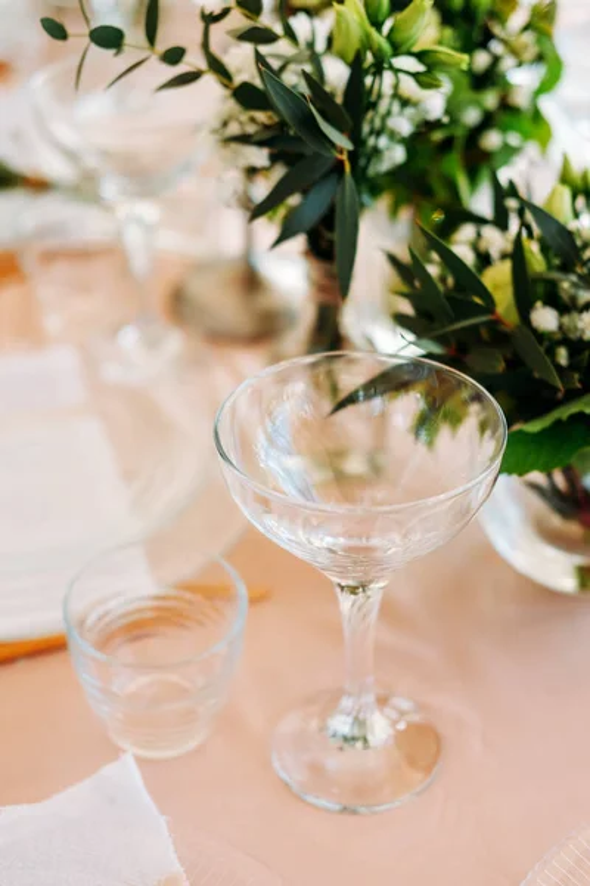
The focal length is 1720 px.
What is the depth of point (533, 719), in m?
0.617
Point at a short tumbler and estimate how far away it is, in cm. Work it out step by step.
Position in the image: (155, 644)
Edges: (152, 541), (160, 758)
Apparent span = sqrt((160 - 152)**2 + (758 - 541)**2) = 217 px
Actual span ~ 8.0 cm
Distance = focal length * actual span / apparent span = 1720 * 8.0 / 217 = 63.4 cm
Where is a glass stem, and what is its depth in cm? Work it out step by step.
Position in the image: (359, 666)
Edges: (357, 746), (360, 585)
Apparent span = sqrt((360 - 357)**2 + (746 - 585)**2) = 161 px
Actual span ~ 5.7 cm
Distance = focal length * actual span / apparent span = 1720 * 5.7 / 161 = 60.9 cm
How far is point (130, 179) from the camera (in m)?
0.821
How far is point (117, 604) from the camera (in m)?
0.646
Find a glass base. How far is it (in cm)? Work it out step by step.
Position in the image: (356, 753)
Edges: (273, 752), (438, 755)
Apparent span = sqrt((438 - 273)**2 + (755 - 752)**2) = 165 px
Actual span ~ 5.9 cm
Distance = focal length * actual span / apparent span = 1720 * 5.9 / 165 = 61.5 cm
